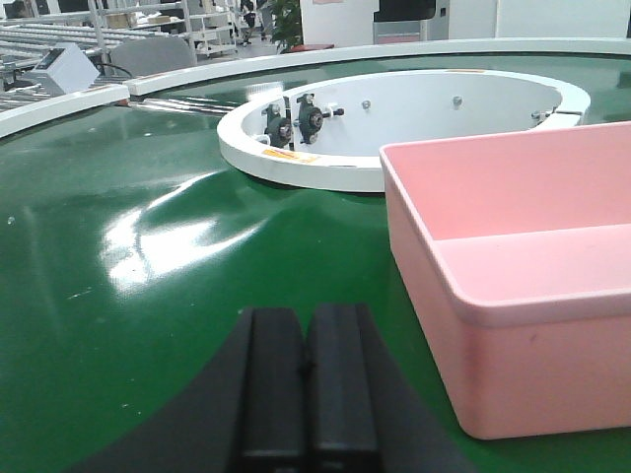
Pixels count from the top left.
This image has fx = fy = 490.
Operator: How far apart are the spot at <229, 398> and the spot at <29, 395> in real space, point to point? Round it. Reply in plain English.
Robot: Taking depth into account, the spot at <229, 398> and the spot at <29, 395> are 0.32 meters apart.
Operator: How far apart are the spot at <55, 223> and the spot at <95, 167> in real space, point to point? Round it. Reply in plain English.
Robot: Taking depth into account, the spot at <55, 223> and the spot at <95, 167> are 0.20 meters apart.
Operator: How far apart are the spot at <476, 394> and the spot at <479, 382> in real space, point to point? Round it. Reply in plain English.
Robot: Taking depth into account, the spot at <476, 394> and the spot at <479, 382> are 0.01 meters apart.
Operator: Out of the spot at <95, 167> and the spot at <619, 218>, which is closer in? Reply in plain English.
Robot: The spot at <95, 167> and the spot at <619, 218> differ in depth, and the closer of them is the spot at <619, 218>.
Operator: Need to know if the spot at <55, 223> is further from the camera than the spot at <479, 382>.
Robot: Yes
Operator: What's the z-distance of the spot at <476, 394> from the camera? Round it. Reply in plain English.
Robot: The depth at the spot at <476, 394> is 0.25 meters.
Operator: Say whether the spot at <229, 398> is located less than 0.1 meters from the camera that shot this.
Robot: Yes
Operator: What is the distance between the camera and the spot at <29, 395>? Round it. Reply in plain English.
Robot: The distance from the camera to the spot at <29, 395> is 0.33 meters.
